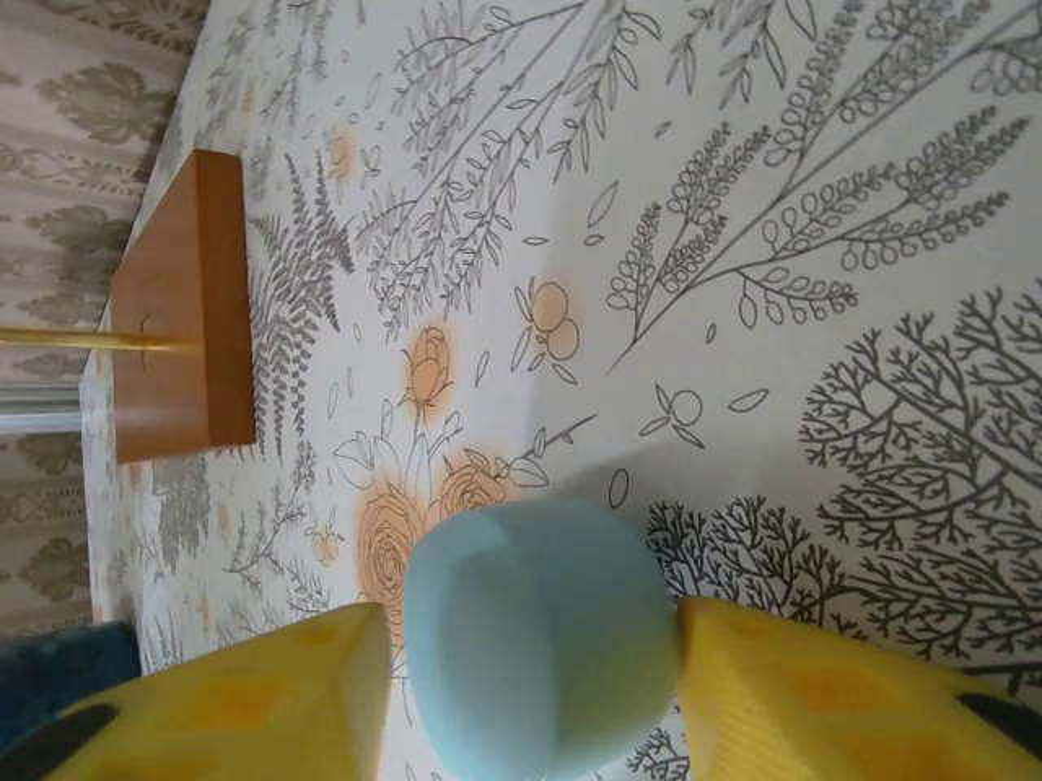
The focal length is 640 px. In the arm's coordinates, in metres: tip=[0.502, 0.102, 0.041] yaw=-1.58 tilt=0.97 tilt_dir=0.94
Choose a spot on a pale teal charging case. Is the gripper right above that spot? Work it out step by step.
Pale teal charging case: pixel (539, 635)
Going straight down, the gripper lands at: (533, 632)
Error right in the image ~ 0.006 m
Error up in the image ~ 0.001 m
Image right, in the arm's axes = (cos(yaw), sin(yaw)) = (cos(-1.58), sin(-1.58)) = (-0.009, -1.000)
Image up, in the arm's axes = (-sin(yaw), cos(yaw)) = (1.000, -0.009)
Move = error right * image right + error up * image up = 0.006 * (-0.009, -1.000) + 0.001 * (1.000, -0.009) = (0.001, -0.006) m
Goal = tip + move = (0.502, 0.102) + (0.001, -0.006) = (0.503, 0.096) m
Length of the move = sqrt(0.001**2 + (-0.006)**2) = 0.006 m
Lined up (within 0.02 m)? 0.006 < 0.02, so yes
